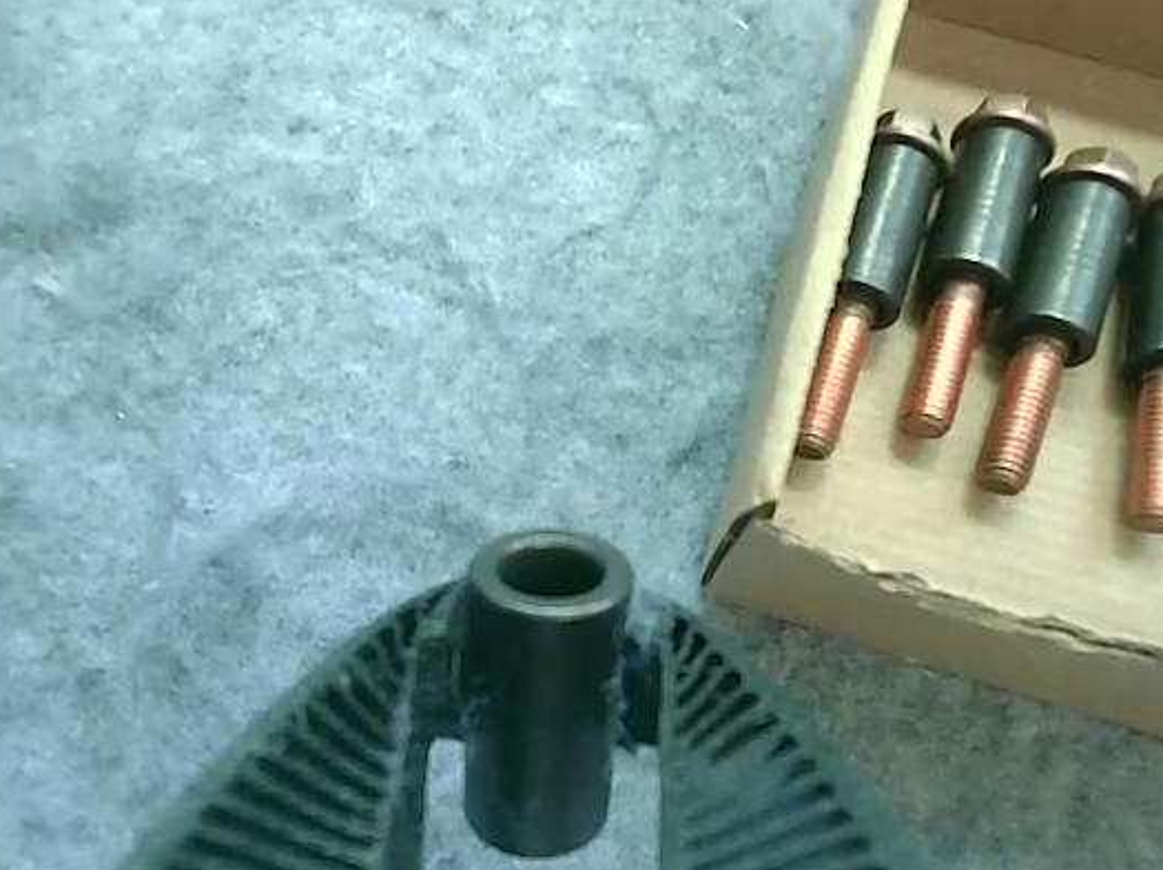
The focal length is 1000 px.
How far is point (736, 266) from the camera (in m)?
0.207
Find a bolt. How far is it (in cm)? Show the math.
Location: (1004, 145)
Edges: (927, 252), (1012, 279)
Span in pixels = √((1012 − 927)² + (279 − 252)²) = 89 px
Real span ≈ 1.6 cm
Distance = focal length × real span / span in pixels = 1000 × 1.6 / 89 = 18.0 cm
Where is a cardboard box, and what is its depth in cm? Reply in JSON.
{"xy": [1122, 7], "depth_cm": 21.8}
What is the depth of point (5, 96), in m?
0.213
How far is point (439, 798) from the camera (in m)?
0.165
